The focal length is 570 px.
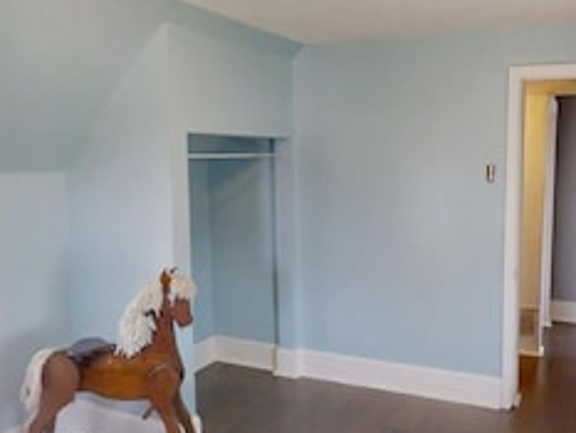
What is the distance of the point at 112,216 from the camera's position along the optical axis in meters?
3.22

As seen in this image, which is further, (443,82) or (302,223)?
(302,223)

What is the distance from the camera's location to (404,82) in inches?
139

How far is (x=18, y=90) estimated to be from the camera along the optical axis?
272 cm

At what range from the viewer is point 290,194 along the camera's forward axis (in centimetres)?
400

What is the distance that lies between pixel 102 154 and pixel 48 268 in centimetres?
70

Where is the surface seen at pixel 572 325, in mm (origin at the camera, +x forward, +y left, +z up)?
(5132, -2748, -1035)

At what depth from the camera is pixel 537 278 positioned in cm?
476

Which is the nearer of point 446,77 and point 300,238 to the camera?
point 446,77

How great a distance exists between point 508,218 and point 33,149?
2607 mm

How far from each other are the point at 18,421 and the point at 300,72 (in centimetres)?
261

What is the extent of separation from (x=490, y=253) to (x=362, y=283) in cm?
90

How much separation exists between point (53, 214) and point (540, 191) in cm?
366

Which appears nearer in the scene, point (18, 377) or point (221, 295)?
point (18, 377)

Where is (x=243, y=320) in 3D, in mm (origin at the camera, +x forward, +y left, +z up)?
(4355, 284, -769)

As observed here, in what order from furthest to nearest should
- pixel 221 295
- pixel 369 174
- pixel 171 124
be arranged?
pixel 221 295
pixel 369 174
pixel 171 124

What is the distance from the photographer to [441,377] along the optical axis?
3574mm

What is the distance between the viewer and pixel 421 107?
11.5 ft

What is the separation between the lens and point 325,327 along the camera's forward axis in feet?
13.1

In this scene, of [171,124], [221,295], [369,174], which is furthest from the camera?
[221,295]

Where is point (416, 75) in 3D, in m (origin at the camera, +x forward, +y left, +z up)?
(3.49, -0.83, 0.88)

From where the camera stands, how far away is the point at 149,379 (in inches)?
108

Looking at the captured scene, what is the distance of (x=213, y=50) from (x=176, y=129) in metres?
0.55
